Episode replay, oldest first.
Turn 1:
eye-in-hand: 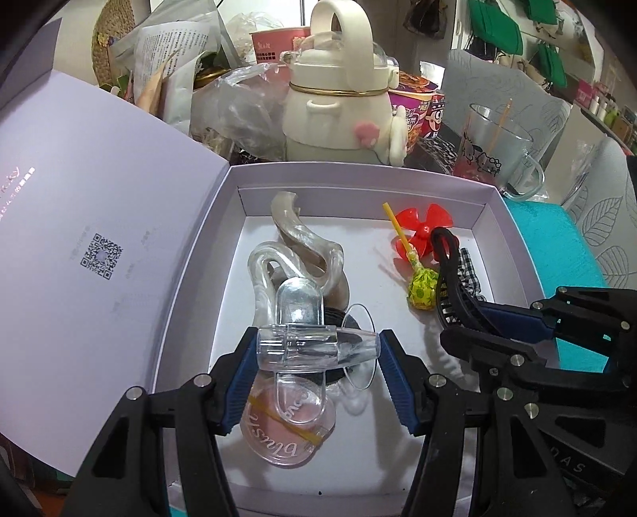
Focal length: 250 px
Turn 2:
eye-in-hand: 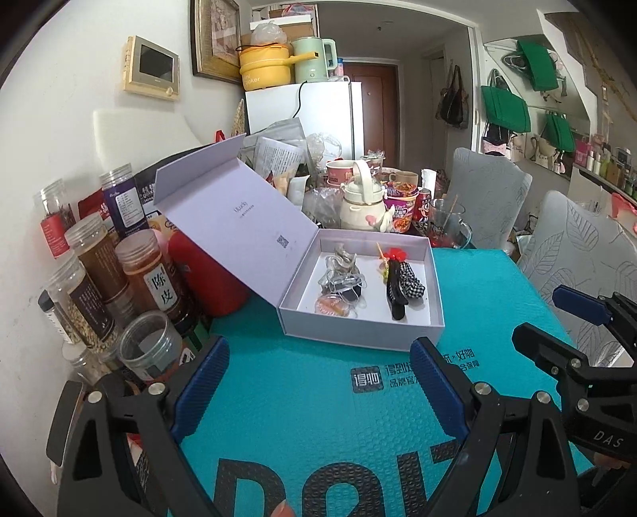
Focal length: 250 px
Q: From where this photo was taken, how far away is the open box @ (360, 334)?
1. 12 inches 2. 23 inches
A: 1
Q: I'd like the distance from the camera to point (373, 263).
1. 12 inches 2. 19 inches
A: 2
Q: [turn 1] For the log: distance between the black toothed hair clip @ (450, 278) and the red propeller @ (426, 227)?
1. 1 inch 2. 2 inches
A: 2
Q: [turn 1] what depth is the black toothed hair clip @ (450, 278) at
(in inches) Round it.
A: 5 inches
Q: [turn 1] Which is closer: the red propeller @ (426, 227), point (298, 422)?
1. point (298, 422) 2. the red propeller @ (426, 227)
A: 1
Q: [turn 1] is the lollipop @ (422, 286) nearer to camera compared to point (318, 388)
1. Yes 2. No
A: 2
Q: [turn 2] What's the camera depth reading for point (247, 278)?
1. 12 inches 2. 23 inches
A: 1
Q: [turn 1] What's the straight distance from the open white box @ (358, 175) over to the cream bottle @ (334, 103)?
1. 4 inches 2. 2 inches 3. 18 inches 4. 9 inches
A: 2
